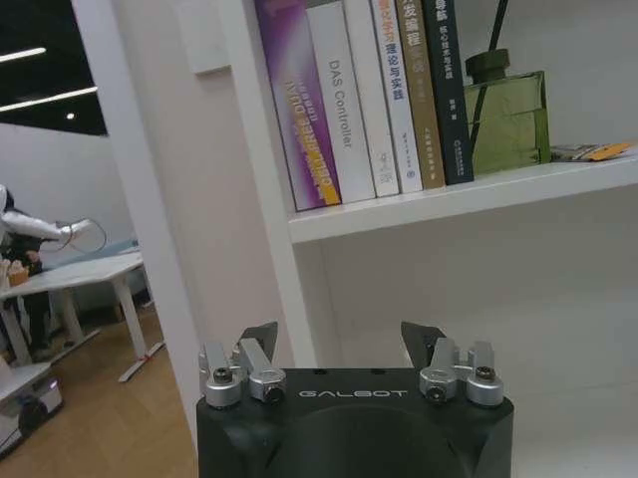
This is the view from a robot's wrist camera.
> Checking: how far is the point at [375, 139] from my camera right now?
approximately 34.2 centimetres
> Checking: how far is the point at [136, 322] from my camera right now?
approximately 282.1 centimetres
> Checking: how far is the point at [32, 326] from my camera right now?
approximately 325.7 centimetres
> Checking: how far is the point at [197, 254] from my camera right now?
approximately 57.9 centimetres
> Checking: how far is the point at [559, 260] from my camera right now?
approximately 53.8 centimetres
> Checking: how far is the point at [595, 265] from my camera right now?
approximately 53.6 centimetres
